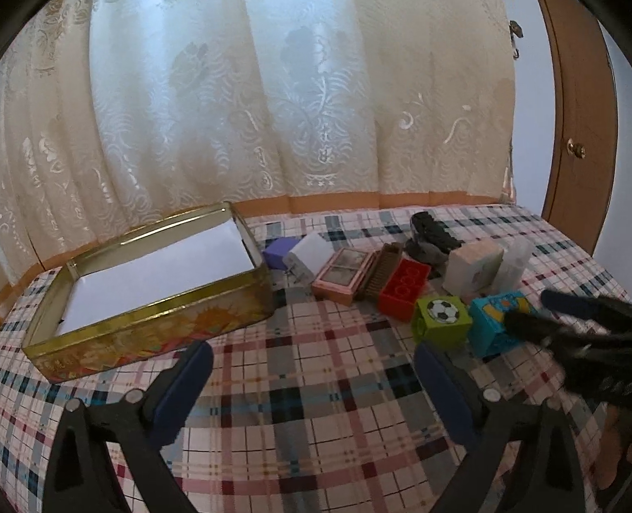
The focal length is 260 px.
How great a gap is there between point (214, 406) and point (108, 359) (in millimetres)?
116

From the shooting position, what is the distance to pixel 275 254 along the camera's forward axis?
0.272 meters

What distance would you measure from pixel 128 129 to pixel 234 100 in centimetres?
16.8

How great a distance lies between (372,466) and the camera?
10.6cm

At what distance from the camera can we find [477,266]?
20.5 cm

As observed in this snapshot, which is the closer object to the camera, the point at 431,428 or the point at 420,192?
the point at 431,428

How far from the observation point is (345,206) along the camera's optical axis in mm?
412

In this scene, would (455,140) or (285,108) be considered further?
(455,140)

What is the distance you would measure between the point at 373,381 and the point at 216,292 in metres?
0.134

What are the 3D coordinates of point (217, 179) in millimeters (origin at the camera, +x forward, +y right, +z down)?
(354, -149, -119)

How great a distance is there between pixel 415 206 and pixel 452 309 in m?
0.294

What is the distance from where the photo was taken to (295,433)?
12.8 centimetres

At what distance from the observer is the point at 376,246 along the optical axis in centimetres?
31.4

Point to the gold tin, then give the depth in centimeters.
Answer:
[155, 324], 16.6 centimeters

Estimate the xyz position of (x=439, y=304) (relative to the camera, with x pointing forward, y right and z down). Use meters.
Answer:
(0.177, 0.096, 0.036)

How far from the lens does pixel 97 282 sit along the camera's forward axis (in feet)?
0.856

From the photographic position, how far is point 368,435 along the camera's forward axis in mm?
124

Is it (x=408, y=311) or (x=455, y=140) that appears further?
(x=455, y=140)
